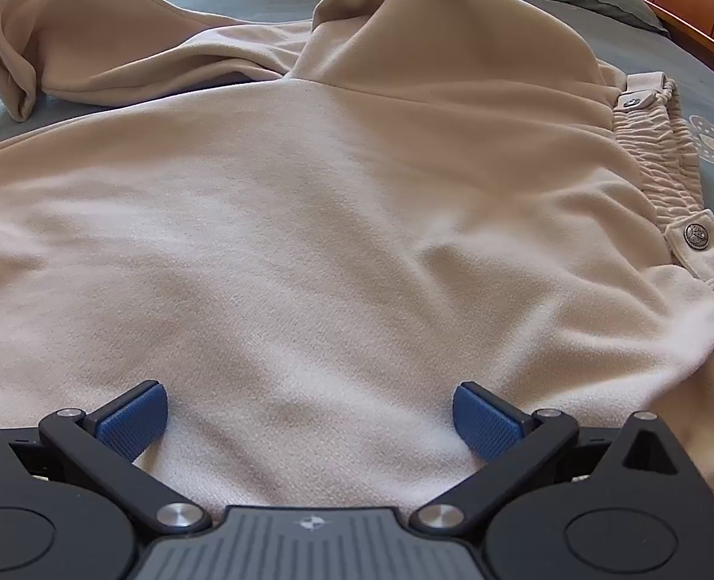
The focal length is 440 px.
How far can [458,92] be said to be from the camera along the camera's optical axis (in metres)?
0.255

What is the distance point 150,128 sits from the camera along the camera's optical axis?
0.237 metres

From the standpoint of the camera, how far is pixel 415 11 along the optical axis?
0.824 ft

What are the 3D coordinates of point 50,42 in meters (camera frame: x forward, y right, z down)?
(0.283, -0.270, -0.226)

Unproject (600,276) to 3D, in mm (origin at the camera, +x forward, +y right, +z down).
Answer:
(173, 107, -5)

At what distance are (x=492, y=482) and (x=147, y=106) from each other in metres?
0.276

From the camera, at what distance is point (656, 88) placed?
270mm

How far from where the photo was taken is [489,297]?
0.559 feet

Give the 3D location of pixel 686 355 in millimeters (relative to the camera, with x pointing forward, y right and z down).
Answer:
(134, 127, 25)

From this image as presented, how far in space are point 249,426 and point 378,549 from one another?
90 mm

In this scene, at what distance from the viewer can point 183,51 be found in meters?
0.279

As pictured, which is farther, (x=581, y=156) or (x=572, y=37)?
(x=572, y=37)

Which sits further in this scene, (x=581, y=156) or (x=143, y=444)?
(x=581, y=156)

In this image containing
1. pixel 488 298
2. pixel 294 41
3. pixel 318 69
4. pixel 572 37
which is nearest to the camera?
pixel 488 298

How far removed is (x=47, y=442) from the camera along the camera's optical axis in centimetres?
7.0

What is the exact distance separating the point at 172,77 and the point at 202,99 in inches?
3.03

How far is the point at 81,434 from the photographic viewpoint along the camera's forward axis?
0.074 metres

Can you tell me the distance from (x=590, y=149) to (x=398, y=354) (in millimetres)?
173

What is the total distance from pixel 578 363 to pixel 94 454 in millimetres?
150

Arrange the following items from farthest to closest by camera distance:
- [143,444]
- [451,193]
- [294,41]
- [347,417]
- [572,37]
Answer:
[294,41]
[572,37]
[451,193]
[347,417]
[143,444]

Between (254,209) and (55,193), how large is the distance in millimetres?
130

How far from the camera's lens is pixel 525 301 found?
0.165 meters

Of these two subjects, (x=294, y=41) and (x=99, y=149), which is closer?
(x=99, y=149)
